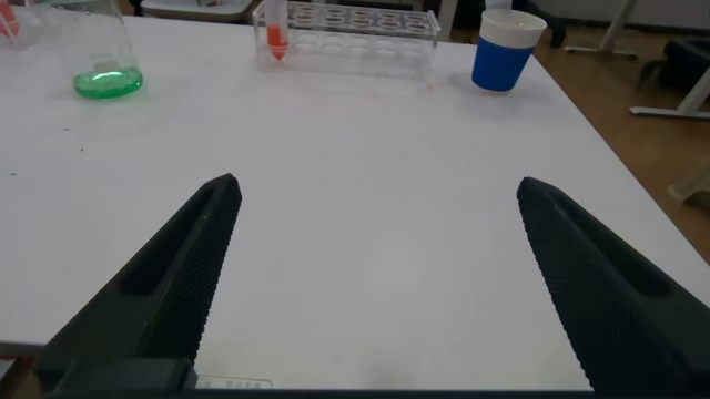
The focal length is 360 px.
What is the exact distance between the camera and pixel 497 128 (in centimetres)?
43.0

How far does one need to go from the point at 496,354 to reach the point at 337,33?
46.2cm

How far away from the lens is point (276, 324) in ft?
0.777

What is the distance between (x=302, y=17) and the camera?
1.622 feet

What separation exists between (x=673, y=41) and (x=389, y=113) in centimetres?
273.8

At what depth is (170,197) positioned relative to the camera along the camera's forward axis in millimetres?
311

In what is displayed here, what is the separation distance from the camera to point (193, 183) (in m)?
0.326

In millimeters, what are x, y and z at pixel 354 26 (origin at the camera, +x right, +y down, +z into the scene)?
(3, -245, 496)

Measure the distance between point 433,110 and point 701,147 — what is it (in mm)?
2160

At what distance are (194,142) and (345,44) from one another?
0.885 ft

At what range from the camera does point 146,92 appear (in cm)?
43.4

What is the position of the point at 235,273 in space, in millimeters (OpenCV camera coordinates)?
(-85, 51, 262)

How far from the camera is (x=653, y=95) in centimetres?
222.2

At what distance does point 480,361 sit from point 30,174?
0.402 meters

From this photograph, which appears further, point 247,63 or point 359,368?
point 247,63

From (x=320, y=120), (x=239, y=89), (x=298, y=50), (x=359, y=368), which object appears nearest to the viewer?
(x=359, y=368)

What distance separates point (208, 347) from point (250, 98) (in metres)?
0.310

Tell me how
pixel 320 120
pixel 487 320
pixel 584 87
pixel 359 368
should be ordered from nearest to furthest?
pixel 359 368 → pixel 487 320 → pixel 320 120 → pixel 584 87

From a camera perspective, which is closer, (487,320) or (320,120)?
(487,320)

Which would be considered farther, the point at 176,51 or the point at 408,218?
the point at 176,51

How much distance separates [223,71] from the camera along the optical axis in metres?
0.485

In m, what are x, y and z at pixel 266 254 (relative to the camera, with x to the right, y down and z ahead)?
(-0.065, 0.039, 0.276)

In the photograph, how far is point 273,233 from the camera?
29.1 centimetres
